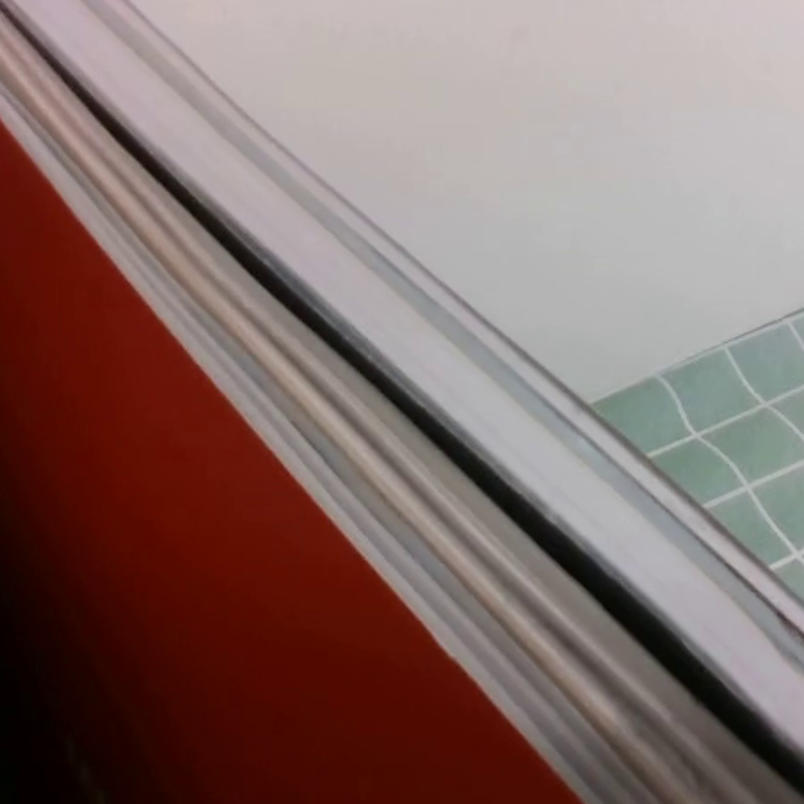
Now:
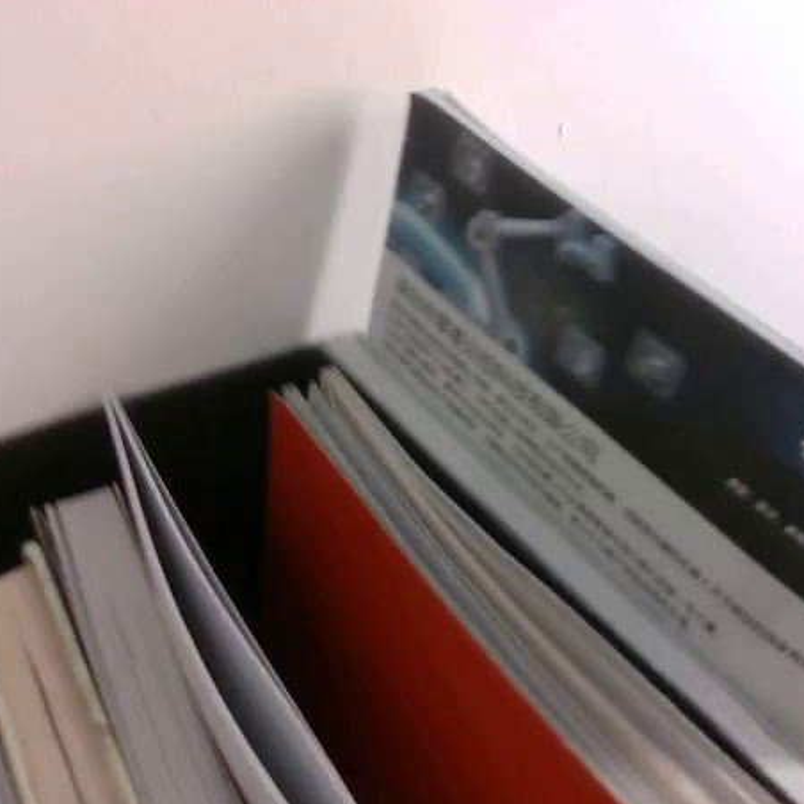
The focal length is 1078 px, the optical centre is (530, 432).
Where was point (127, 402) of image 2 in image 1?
out of view
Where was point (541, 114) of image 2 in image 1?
out of view
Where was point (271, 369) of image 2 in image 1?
out of view
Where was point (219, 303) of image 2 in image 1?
out of view
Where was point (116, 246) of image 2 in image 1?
out of view
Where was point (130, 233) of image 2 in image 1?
out of view
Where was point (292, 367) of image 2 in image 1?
out of view
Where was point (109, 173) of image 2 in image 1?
out of view
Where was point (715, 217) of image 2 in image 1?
out of view
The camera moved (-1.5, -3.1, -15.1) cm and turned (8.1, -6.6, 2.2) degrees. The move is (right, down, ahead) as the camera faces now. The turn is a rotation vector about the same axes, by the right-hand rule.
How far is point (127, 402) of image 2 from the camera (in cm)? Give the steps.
Match in image 1: out of view, so can't triangulate
Depth by eye ≈ 39.1 cm
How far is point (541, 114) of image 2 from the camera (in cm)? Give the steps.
Match in image 1: out of view, so can't triangulate
Depth by eye ≈ 41.8 cm
